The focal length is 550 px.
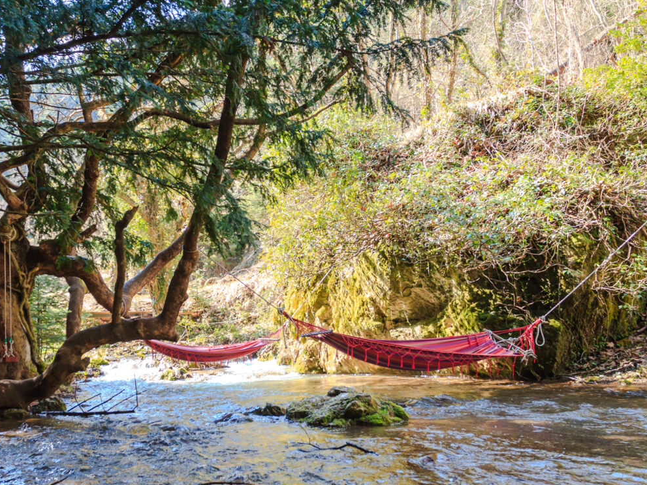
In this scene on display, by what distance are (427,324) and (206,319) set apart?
6226mm

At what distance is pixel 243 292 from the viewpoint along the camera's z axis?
11.8m

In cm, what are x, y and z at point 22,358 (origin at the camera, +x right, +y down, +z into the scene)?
(-331, 127, 562)

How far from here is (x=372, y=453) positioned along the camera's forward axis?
3.45 m

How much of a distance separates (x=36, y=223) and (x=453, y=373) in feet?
16.2

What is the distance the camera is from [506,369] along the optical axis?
6259 millimetres

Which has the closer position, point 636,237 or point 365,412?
point 365,412

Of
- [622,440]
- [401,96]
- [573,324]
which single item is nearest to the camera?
[622,440]

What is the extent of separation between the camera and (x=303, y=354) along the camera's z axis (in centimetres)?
804

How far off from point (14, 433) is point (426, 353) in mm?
3725

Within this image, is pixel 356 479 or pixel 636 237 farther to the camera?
pixel 636 237

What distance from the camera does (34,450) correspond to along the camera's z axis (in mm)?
3515

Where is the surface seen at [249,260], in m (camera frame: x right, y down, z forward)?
(-2.13, 0.53, 15.23)

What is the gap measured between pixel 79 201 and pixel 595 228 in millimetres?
5625

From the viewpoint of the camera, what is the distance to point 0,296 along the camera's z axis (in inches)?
209

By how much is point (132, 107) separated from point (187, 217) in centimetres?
264

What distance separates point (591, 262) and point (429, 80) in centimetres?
308

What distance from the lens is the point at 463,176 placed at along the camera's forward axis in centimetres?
716

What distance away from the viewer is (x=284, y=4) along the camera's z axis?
3.34 metres

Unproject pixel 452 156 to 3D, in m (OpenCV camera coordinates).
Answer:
(1.71, -1.17, 8.01)

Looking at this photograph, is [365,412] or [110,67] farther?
[365,412]

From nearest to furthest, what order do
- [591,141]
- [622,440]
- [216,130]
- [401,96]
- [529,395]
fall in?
[622,440] < [216,130] < [529,395] < [591,141] < [401,96]

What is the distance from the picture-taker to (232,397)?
239 inches
